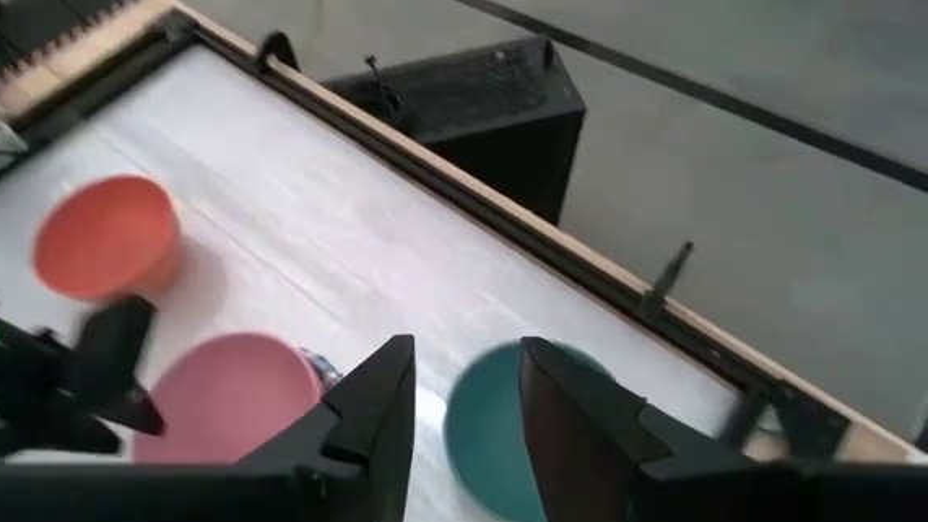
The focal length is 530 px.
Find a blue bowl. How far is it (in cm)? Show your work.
Position in the image: (485, 446)
Edge pixels: (478, 360), (500, 516)
Span in pixels = sqrt((500 - 478)^2 + (516 - 360)^2) = 158 px
Physical span ≈ 11.7 cm
Depth = focal length * physical span / span in pixels = 530 * 11.7 / 158 = 39.2 cm
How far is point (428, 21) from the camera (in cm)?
215.5
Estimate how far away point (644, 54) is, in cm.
199.6
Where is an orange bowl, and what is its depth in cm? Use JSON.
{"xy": [106, 252], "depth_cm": 58.9}
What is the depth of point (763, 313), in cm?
142.0
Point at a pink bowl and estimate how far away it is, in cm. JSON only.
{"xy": [239, 387], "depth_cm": 43.5}
